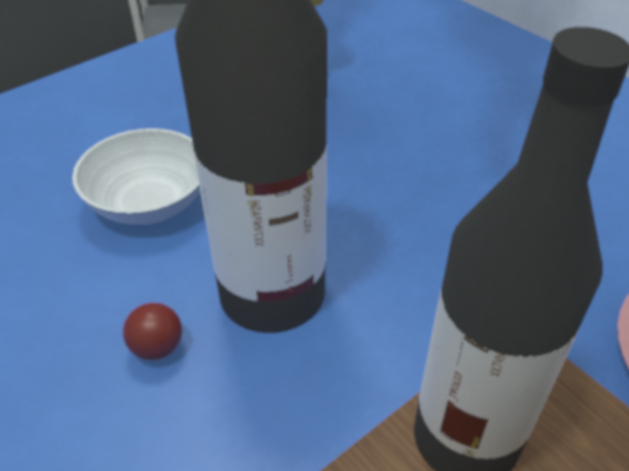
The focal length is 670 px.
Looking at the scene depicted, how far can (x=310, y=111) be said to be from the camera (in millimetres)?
396

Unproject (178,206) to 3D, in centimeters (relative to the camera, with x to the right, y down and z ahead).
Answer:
(-11.6, -2.5, 58.1)

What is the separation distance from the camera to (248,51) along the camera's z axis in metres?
0.36

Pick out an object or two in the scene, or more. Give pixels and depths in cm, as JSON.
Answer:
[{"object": "bowl", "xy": [139, 175], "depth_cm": 65.1}, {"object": "bottle", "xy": [258, 125], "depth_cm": 38.4}]

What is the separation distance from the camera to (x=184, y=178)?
2.107 feet

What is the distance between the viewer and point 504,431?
1.261ft

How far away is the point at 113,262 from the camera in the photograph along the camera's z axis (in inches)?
22.85

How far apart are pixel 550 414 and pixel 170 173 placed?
0.40 metres

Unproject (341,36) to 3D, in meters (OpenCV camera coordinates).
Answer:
(0.035, -0.254, 0.851)

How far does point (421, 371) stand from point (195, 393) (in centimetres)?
16.8

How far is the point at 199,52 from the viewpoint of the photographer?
0.36 m

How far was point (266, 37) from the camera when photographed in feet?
1.17

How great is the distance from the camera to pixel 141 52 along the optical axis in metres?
0.82
